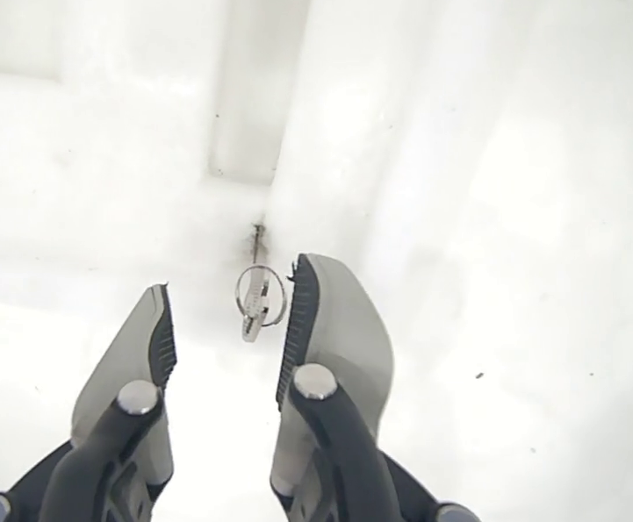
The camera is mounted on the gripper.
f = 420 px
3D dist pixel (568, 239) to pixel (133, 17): 18.6 cm
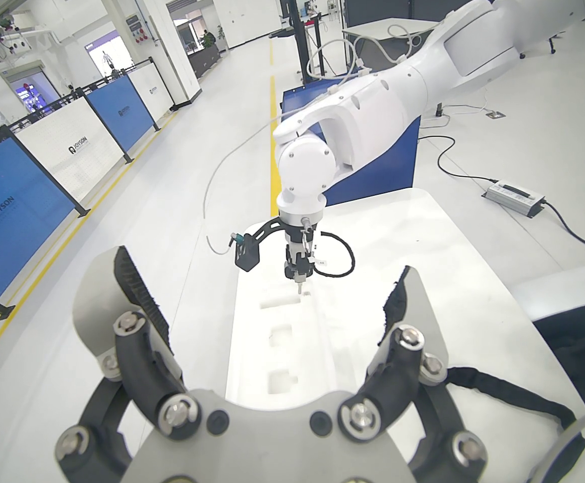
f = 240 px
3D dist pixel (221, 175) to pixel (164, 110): 387.3 cm
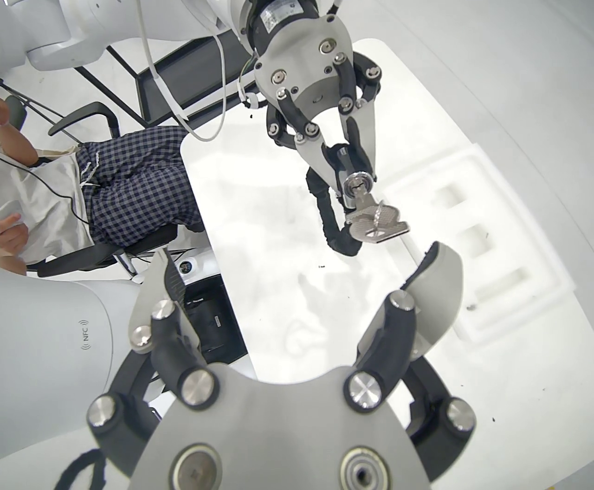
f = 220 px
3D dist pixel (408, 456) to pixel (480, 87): 162.7 cm
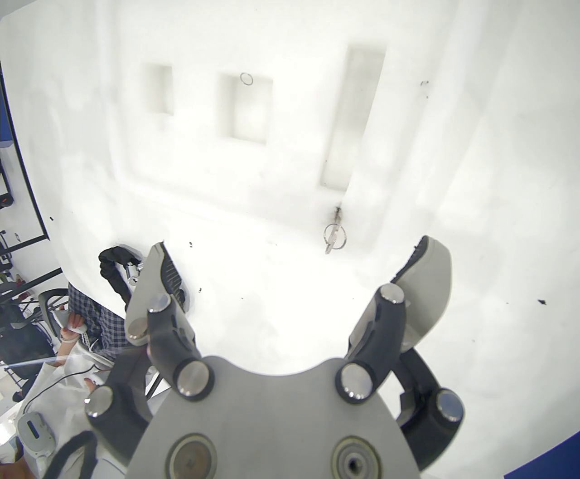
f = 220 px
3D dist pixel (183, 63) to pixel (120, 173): 14.8 cm
